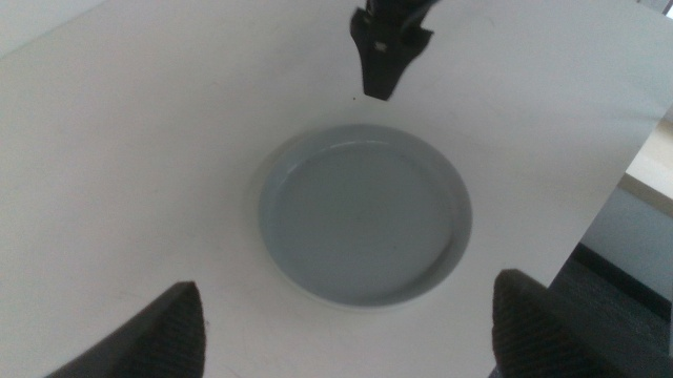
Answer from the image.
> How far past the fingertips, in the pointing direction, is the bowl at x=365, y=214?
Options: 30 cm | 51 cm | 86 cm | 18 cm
30 cm
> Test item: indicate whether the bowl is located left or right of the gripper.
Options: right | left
right
